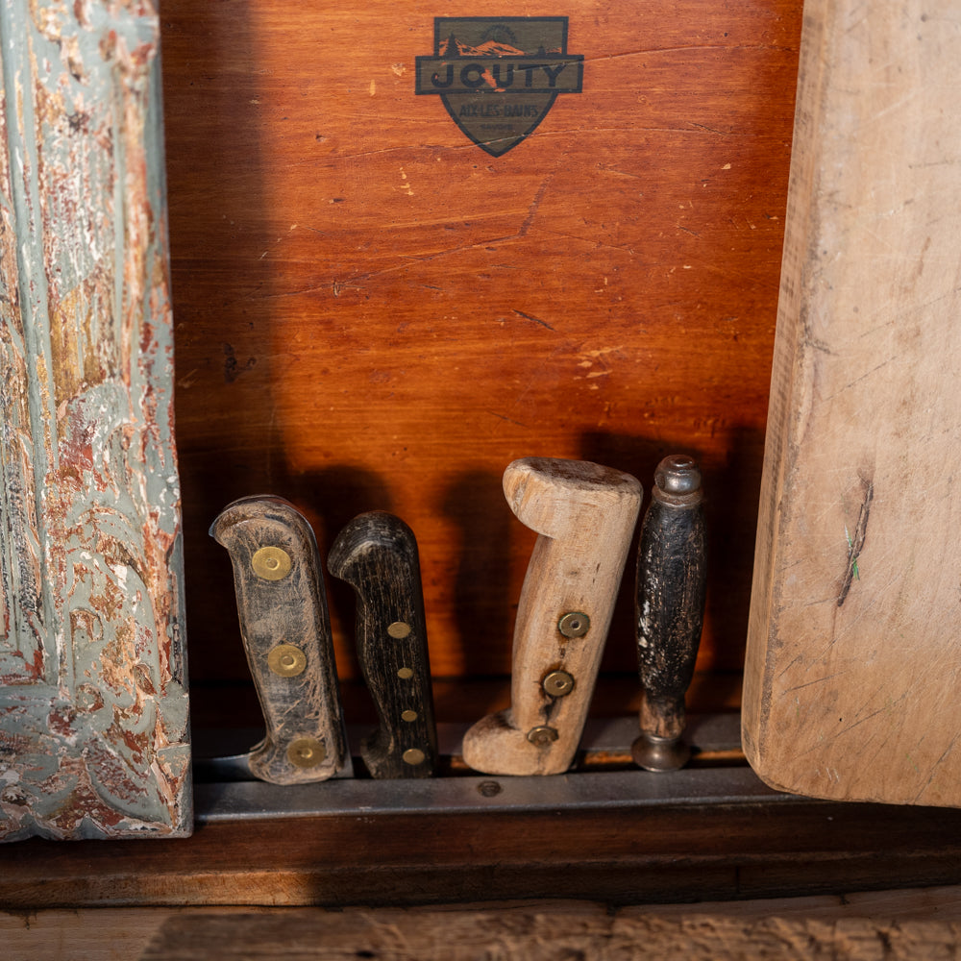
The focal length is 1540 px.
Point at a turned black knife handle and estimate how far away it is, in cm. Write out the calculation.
Location: (670, 610)
Edge pixels: (658, 769), (678, 455)
Span in pixels = √((678 - 658)² + (769 - 455)²) = 315 px
Physical span ≈ 11.8 cm
Depth = focal length · physical span / span in pixels = 1540 · 11.8 / 315 = 57.7 cm
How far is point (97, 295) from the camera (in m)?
0.51
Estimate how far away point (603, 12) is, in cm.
53.8
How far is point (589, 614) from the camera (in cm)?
57.1
